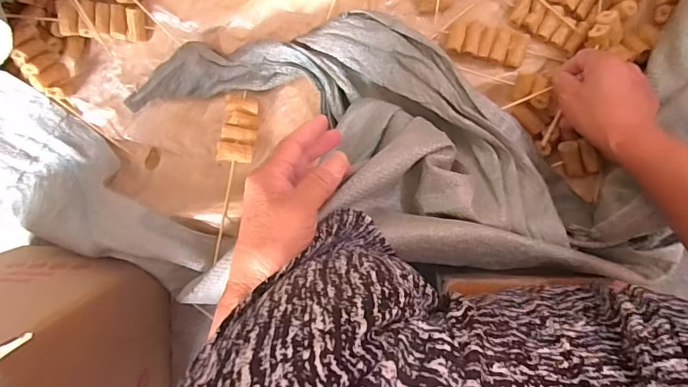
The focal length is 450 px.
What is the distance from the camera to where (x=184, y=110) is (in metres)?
0.576

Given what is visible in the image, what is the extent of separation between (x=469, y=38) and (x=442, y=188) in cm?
20.2

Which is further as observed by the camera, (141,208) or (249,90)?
(249,90)

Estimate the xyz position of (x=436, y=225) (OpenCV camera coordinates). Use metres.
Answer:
(0.082, 0.027, 0.396)

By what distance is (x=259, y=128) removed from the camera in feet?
1.763

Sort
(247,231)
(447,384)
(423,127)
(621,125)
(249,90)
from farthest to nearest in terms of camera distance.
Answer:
1. (249,90)
2. (423,127)
3. (621,125)
4. (247,231)
5. (447,384)

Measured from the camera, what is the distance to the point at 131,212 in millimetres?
480

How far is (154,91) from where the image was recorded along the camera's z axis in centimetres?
53.8

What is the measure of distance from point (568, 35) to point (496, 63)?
83 mm

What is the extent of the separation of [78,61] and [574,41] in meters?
0.600

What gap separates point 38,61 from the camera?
54.3 cm

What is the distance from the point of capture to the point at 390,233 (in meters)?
0.392

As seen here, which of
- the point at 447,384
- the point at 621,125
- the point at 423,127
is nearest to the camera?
the point at 447,384

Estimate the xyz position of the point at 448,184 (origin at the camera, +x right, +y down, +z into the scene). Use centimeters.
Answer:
(10.0, -0.9, 42.5)

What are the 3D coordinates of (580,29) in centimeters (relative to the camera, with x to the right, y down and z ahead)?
(27.1, -18.8, 49.5)

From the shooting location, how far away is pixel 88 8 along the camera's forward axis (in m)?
0.544

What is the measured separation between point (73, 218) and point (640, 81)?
607 millimetres

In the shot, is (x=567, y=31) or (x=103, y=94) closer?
(x=567, y=31)

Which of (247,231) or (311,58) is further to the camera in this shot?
(311,58)

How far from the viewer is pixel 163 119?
0.581 m

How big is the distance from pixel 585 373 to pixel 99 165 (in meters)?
0.573

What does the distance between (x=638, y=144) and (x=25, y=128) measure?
2.211 feet

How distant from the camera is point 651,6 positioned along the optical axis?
493 millimetres
